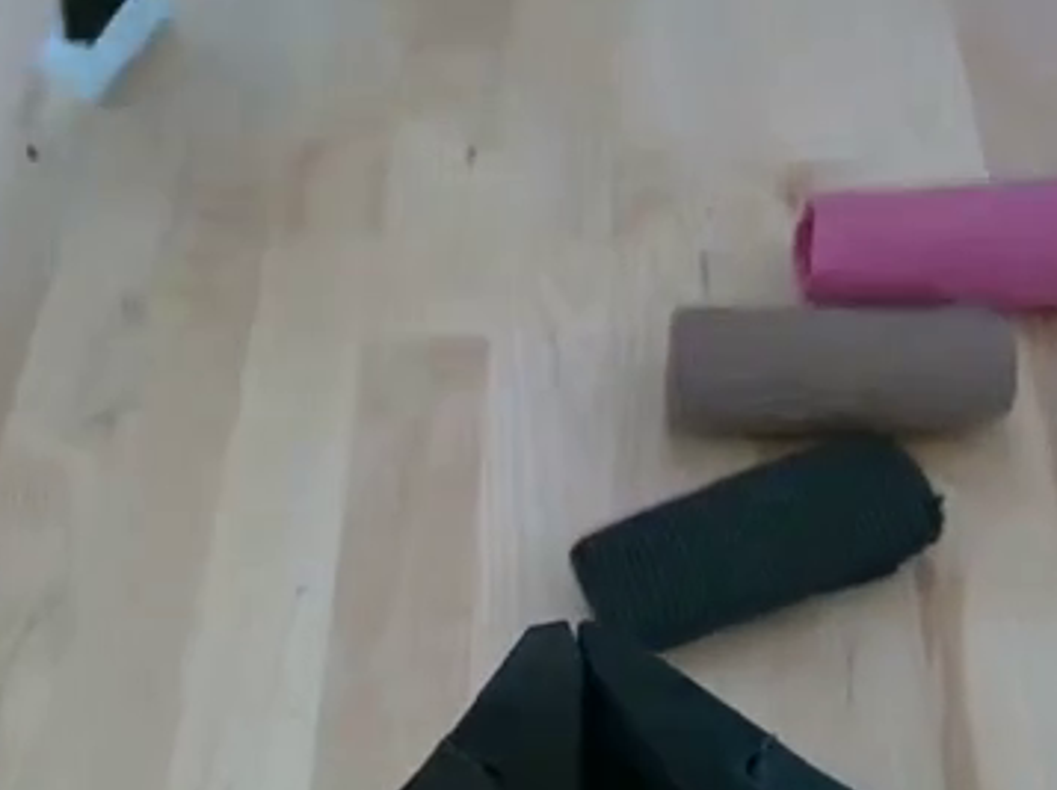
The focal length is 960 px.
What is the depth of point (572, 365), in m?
0.347
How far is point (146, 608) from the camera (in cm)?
32.8
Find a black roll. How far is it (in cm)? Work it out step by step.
Position in the image: (756, 537)
Endpoints: (583, 599), (929, 483)
Span in the image = √((929 - 583)² + (599 - 483)²) = 365 px
Actual span ≈ 10.7 cm
Distance from the camera = focal length · actual span / span in the image = 960 · 10.7 / 365 = 28.1 cm
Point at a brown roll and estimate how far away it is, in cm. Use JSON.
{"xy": [842, 368], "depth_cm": 29.7}
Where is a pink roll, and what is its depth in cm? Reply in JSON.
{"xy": [975, 247], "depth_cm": 30.8}
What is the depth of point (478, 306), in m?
0.364
